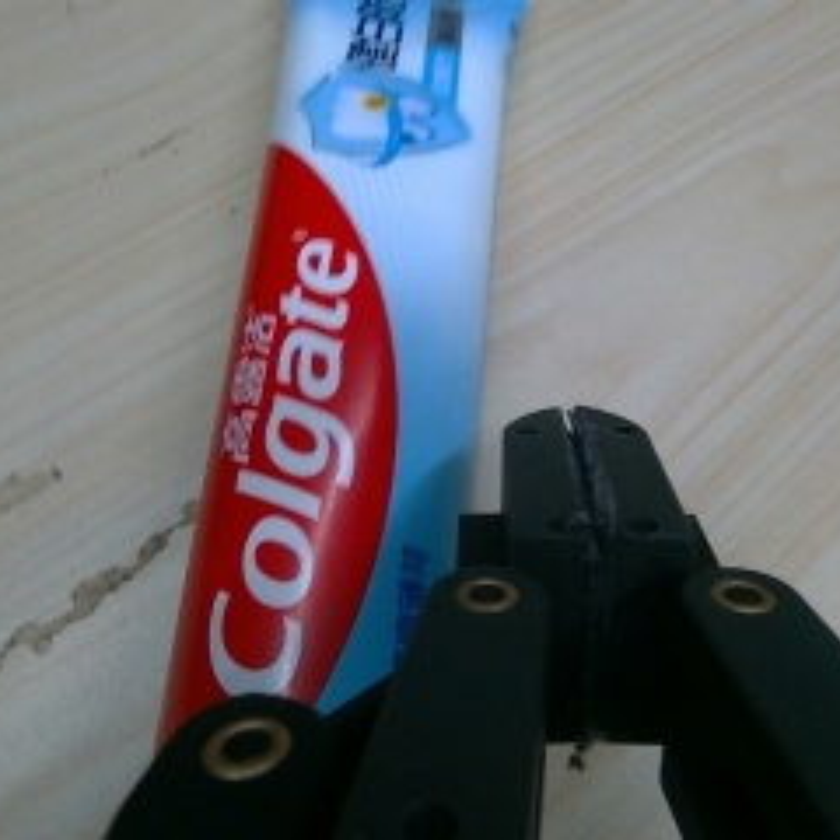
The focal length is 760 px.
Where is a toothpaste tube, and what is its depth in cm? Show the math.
Position in the image: (348, 418)
Edges: (231, 350), (479, 396)
Span in pixels = sqrt((479 - 231)^2 + (396 - 350)^2) = 252 px
True span: about 4.1 cm
Distance from the camera = focal length * true span / span in pixels = 760 * 4.1 / 252 = 12.4 cm
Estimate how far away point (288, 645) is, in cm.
9.4
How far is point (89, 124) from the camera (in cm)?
17.1
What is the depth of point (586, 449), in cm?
9.9
